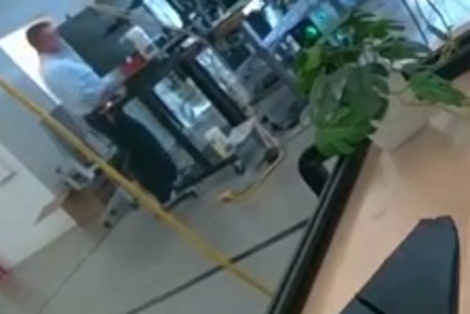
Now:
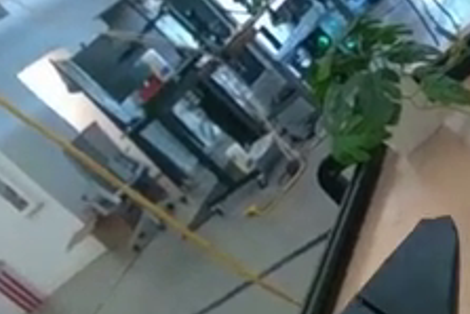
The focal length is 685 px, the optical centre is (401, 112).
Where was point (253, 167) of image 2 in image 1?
[232, 152]
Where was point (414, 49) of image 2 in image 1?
[404, 45]
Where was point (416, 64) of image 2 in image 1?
[405, 60]
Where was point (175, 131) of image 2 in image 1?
[155, 110]
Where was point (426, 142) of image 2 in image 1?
[411, 139]
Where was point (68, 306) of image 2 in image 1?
[33, 279]
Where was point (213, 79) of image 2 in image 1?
[198, 60]
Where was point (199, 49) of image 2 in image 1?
[185, 29]
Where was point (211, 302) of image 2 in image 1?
[179, 284]
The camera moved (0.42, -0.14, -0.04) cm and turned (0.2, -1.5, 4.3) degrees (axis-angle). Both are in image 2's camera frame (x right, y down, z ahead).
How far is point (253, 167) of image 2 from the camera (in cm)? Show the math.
In image 1: (232, 152)
Lens distortion: small
With the camera's turn undone = (232, 152) rotated by (-0.2, 1.5, -4.3) degrees = (254, 166)
Shift in x = 254 - 253 = 1 px, too small to triangulate
Depth: about 381.2 cm
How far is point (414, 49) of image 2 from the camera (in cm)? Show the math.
In image 1: (404, 45)
Lens distortion: small
With the camera's turn undone = (404, 45) rotated by (-0.2, 1.5, -4.3) degrees = (417, 47)
Shift in x = 417 - 414 = 3 px, too small to triangulate
Depth: about 66.1 cm
